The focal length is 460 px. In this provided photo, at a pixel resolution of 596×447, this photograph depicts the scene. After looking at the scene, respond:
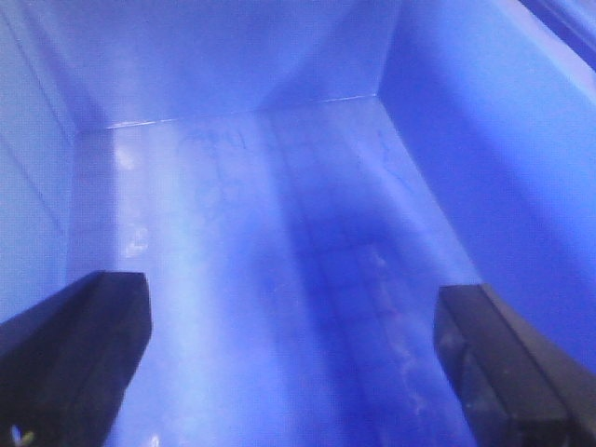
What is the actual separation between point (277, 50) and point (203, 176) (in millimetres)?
135

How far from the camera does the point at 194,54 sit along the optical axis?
41.1 cm

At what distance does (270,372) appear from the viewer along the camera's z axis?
31.5cm

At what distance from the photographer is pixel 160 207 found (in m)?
0.395

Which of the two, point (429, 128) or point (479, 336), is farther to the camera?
point (429, 128)

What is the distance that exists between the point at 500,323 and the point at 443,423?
243 mm

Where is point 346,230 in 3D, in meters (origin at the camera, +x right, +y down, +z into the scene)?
(0.051, 0.024, 0.391)

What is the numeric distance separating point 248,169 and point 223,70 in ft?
0.315

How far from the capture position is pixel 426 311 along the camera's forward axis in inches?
13.67

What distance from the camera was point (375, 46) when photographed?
1.476 feet

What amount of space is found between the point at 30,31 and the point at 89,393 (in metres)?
0.364

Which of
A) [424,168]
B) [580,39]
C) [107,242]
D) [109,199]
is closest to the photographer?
[580,39]

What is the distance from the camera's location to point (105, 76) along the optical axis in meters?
0.408

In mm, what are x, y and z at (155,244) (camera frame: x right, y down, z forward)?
(-106, 34, 372)

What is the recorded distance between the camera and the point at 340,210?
0.404 metres

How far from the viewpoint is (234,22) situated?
1.310 feet

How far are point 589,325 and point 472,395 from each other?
0.228m

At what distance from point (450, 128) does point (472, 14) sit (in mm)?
87

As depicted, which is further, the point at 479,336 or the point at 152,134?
the point at 152,134

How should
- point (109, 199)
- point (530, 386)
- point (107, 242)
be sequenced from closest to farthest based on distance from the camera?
point (530, 386), point (107, 242), point (109, 199)

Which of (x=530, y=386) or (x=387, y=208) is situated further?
(x=387, y=208)

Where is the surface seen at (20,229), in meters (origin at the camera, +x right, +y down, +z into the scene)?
(-0.162, 0.016, 0.285)

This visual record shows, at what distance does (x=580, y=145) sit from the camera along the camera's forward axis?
25.1 centimetres
